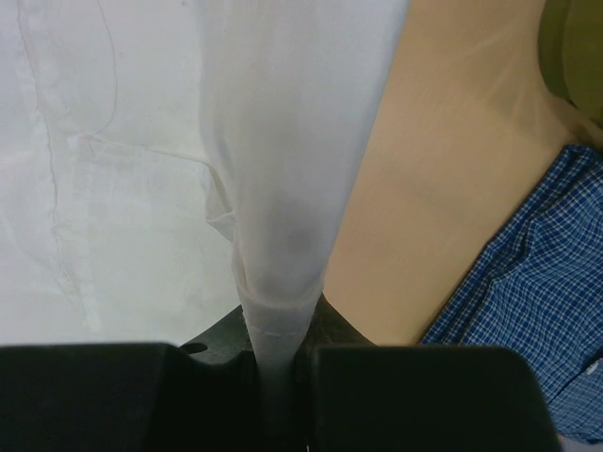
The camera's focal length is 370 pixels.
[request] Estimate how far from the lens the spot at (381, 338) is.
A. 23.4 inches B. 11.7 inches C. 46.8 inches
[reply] B
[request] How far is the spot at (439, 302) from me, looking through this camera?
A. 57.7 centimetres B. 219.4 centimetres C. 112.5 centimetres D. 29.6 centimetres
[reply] D
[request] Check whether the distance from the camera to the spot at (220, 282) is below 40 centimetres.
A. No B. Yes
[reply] B
